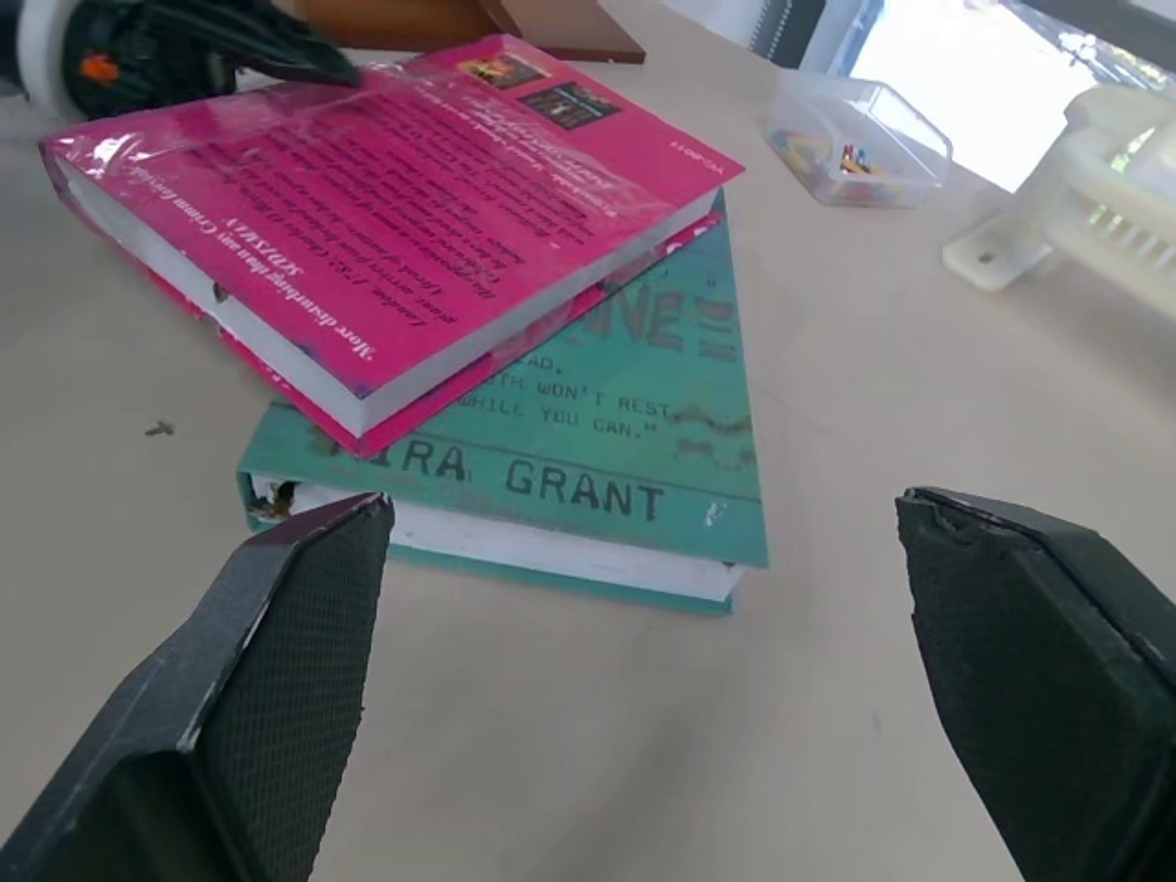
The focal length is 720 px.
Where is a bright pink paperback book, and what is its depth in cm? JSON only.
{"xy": [395, 219], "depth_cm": 24.5}
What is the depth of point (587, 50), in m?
0.497
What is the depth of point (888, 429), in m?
0.315
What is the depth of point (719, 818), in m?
0.195
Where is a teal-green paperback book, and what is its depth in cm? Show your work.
Position in the image: (607, 441)
Opposite edges: (245, 457), (747, 392)
Apparent size = √((747 − 245)² + (457 − 392)²) = 506 px
Actual size ≈ 17.0 cm
Depth = focal length × actual size / apparent size = 720 × 17.0 / 506 = 24.2 cm
